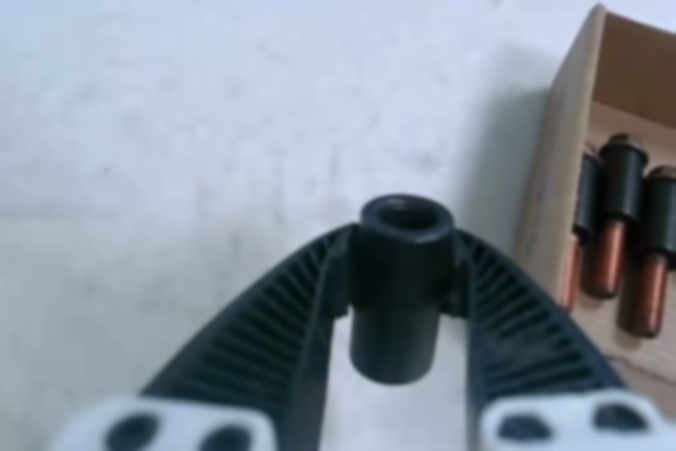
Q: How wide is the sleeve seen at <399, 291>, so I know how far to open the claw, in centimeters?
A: The width of the sleeve seen at <399, 291> is 2.3 cm.
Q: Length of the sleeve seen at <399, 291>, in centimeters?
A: The physical length of the sleeve seen at <399, 291> comes to roughly 4.3 cm.
